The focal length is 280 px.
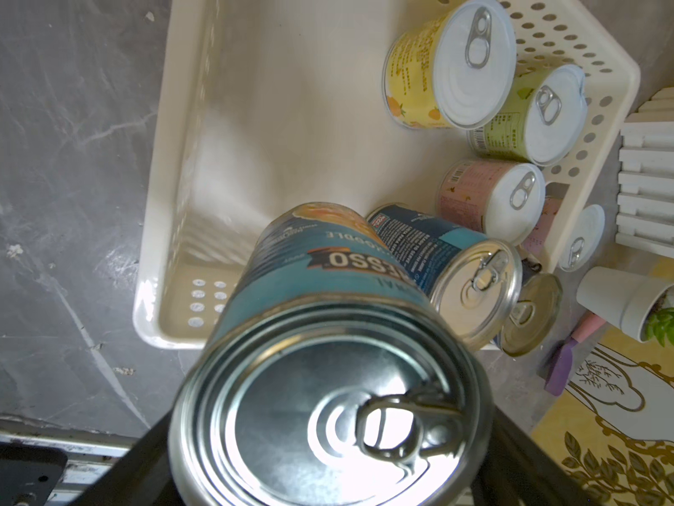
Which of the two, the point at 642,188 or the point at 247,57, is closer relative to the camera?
the point at 247,57

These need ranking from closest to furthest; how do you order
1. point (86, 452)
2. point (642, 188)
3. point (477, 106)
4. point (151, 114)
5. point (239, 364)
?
1. point (239, 364)
2. point (151, 114)
3. point (477, 106)
4. point (86, 452)
5. point (642, 188)

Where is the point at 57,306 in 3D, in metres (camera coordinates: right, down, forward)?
(-0.200, 0.035, 0.197)

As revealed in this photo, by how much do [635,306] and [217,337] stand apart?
0.576 metres

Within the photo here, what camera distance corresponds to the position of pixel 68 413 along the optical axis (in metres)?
0.225

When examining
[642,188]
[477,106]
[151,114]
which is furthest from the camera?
[642,188]

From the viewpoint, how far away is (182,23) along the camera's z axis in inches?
4.46

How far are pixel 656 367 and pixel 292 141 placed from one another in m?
0.803

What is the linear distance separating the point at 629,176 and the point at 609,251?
12.9 cm

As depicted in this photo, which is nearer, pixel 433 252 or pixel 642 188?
pixel 433 252

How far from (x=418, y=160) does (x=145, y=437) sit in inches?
10.76

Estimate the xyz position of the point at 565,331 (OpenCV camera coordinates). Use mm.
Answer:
(411, 131, 524)

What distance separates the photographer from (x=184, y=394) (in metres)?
0.068

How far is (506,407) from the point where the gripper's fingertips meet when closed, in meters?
0.574

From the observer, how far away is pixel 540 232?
0.955 ft

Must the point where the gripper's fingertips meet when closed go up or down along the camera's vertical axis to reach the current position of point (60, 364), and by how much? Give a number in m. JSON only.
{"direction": "down", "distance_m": 0.032}

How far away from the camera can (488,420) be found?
84 millimetres

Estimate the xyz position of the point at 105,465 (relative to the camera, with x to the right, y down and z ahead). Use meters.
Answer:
(-0.205, 0.175, 0.248)

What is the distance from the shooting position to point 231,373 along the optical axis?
0.230 ft

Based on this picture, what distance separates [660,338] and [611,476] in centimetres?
33.0

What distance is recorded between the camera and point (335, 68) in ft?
0.711

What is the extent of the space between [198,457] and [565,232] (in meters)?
0.336

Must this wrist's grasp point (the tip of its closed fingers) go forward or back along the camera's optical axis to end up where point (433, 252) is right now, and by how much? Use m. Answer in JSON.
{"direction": "forward", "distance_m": 0.101}

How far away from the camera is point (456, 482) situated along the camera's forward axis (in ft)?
0.277

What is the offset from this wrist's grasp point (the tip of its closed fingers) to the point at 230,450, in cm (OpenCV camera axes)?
(-2.5, 0.0, -2.3)

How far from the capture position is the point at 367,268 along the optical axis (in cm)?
8.6

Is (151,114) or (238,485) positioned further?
(151,114)
